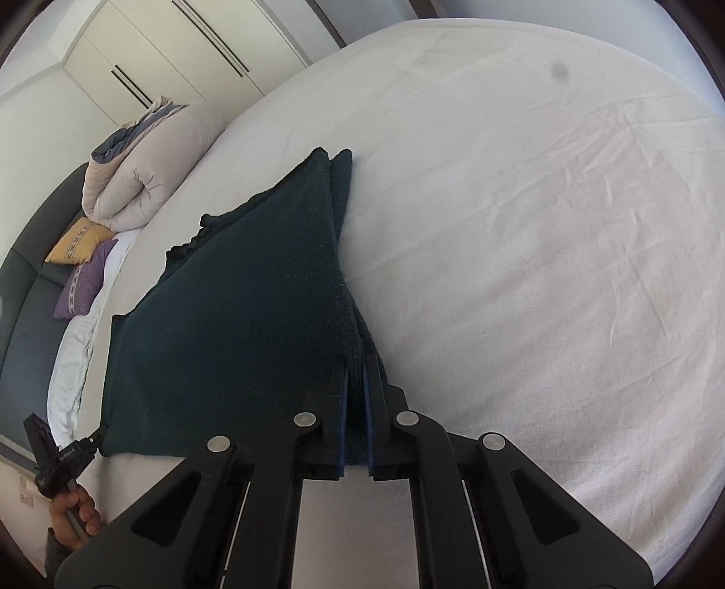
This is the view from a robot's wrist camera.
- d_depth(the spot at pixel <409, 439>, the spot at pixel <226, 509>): 0.023 m.
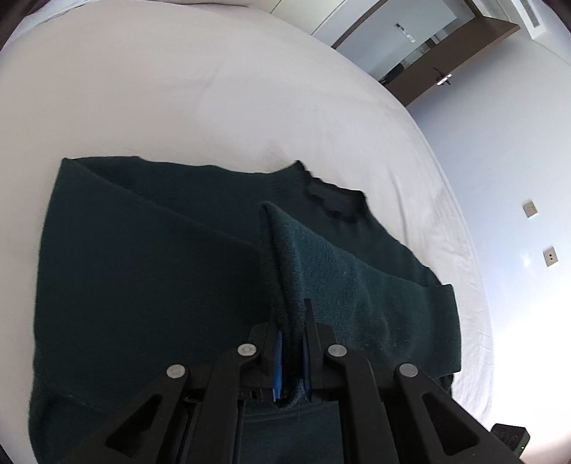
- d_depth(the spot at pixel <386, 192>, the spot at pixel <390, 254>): 0.092 m.
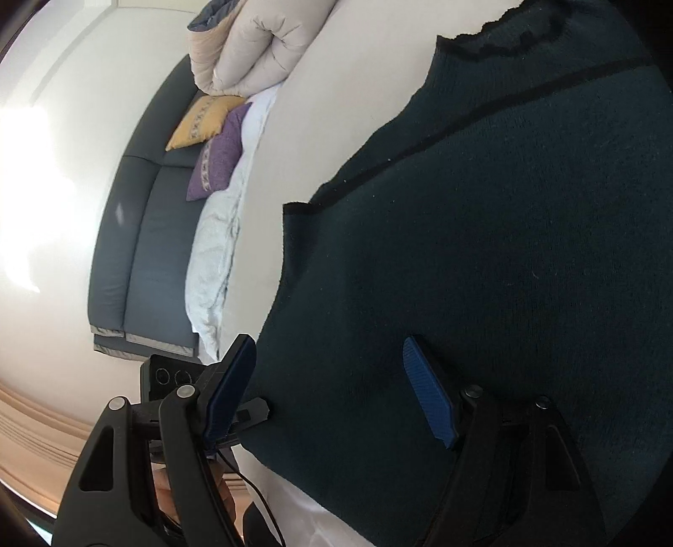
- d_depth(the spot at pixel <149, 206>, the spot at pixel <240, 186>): 0.211 m.
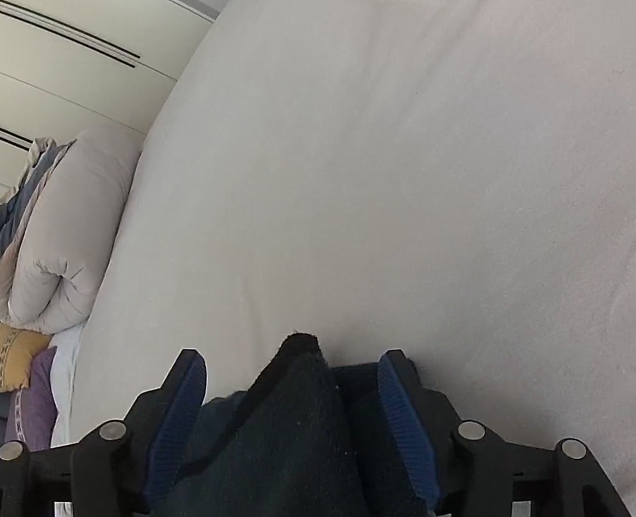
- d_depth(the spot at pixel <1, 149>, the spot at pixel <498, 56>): 1.426 m.
